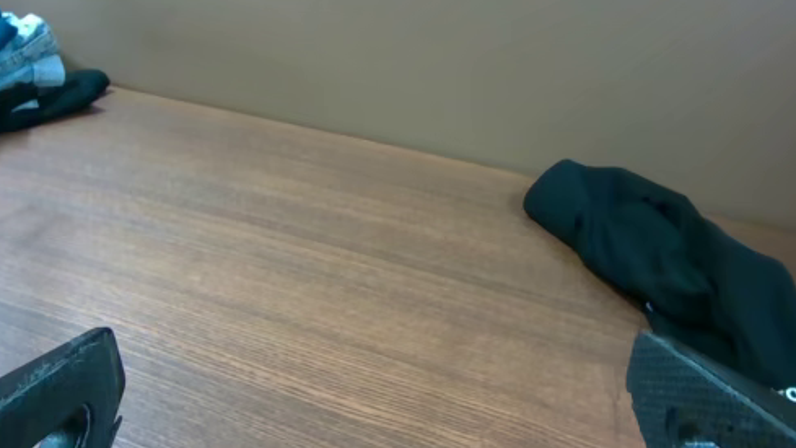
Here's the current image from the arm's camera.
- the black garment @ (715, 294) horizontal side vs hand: right
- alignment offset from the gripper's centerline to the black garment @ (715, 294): right 22.7 cm, then down 16.3 cm
